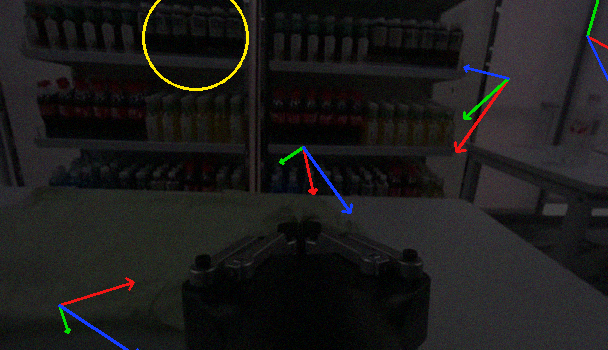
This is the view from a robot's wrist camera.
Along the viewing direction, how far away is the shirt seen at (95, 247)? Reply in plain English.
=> The shirt seen at (95, 247) has a depth from the camera of 0.4 m.
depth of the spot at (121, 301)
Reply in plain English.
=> The range from the camera to the spot at (121, 301) is 0.3 m.
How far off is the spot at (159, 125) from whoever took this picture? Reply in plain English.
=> The distance from the camera to the spot at (159, 125) is 1.4 m.
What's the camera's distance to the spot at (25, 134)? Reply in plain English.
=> From where the picture was taken, the spot at (25, 134) is about 2.0 m away.
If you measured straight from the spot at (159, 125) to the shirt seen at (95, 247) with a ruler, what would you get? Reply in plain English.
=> Measured point to point, the spot at (159, 125) and the shirt seen at (95, 247) are 1.1 m apart.
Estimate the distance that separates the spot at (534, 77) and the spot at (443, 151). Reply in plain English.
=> Straight-line distance, the spot at (534, 77) to the spot at (443, 151): 1.2 m.
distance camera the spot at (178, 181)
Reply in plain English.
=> The picture puts the spot at (178, 181) at a depth of 1.4 m.
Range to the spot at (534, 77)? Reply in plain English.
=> Looking through the camera, the spot at (534, 77) is about 2.0 m away.
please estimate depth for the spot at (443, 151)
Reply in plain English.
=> Measured from the camera, the spot at (443, 151) is 1.5 m away.
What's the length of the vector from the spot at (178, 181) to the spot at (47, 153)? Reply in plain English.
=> The spot at (178, 181) and the spot at (47, 153) are 1.3 m apart.
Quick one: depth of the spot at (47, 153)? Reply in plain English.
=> From the look of it, the spot at (47, 153) is 2.0 m from the camera.
